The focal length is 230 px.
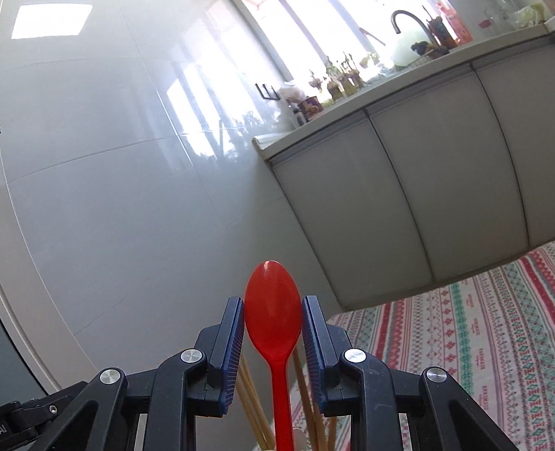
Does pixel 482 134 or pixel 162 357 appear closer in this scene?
pixel 162 357

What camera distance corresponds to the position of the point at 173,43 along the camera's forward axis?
2.072 ft

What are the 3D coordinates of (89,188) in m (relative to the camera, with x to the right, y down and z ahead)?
(-0.319, -0.064, 0.345)

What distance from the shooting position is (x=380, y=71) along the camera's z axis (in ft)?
3.259

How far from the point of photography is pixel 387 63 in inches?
37.92

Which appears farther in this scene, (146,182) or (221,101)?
(221,101)

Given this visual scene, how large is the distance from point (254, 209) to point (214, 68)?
546mm

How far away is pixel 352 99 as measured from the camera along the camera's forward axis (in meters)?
0.691

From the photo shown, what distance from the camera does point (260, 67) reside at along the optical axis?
43.68 inches

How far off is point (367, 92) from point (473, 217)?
524 mm

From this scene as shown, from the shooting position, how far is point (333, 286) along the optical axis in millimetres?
944

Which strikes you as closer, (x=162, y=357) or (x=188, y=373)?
(x=188, y=373)

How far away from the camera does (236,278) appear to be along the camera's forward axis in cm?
57.2

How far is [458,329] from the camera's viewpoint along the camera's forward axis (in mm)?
301

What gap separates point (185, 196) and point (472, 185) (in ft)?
2.696

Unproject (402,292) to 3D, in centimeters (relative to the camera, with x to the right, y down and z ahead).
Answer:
(46.3, 24.6, 84.1)

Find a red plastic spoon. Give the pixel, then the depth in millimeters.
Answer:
(272, 296), 109 millimeters

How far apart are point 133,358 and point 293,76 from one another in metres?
1.437
